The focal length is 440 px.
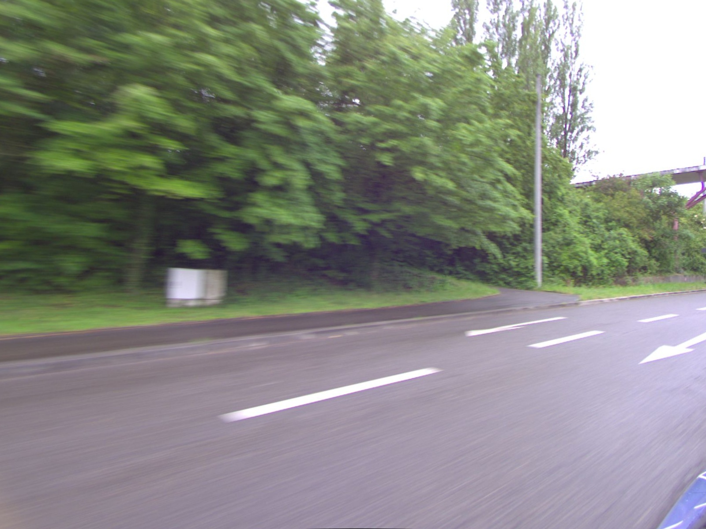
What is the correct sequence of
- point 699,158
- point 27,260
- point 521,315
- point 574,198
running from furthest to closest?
point 699,158 → point 574,198 → point 521,315 → point 27,260

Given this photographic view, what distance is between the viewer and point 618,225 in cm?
2698

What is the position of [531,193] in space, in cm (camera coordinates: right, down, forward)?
(1039, -401, 2529)

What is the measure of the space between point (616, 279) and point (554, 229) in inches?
173

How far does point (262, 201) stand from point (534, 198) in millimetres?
19731

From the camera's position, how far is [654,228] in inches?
1110

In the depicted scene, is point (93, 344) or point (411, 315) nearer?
point (93, 344)

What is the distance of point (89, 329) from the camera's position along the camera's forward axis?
854 cm

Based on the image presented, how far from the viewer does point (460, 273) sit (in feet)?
82.1

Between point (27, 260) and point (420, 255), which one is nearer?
point (27, 260)

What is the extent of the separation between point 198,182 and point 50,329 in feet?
14.2

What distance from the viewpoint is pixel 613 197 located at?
2720 cm

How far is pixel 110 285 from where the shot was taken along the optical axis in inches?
473

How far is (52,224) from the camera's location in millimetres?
9589

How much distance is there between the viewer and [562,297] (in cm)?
1745

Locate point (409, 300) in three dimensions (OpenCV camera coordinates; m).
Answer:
(1.89, 1.17, 14.60)

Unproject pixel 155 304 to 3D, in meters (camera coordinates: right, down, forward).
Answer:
(-5.11, 1.01, 11.44)

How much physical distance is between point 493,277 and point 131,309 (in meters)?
19.1

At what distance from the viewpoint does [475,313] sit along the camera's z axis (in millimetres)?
12303

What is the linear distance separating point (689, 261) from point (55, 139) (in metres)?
39.7

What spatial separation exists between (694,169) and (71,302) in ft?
125

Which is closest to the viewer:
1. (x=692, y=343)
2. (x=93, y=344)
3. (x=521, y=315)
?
(x=93, y=344)

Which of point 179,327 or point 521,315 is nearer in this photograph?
point 179,327
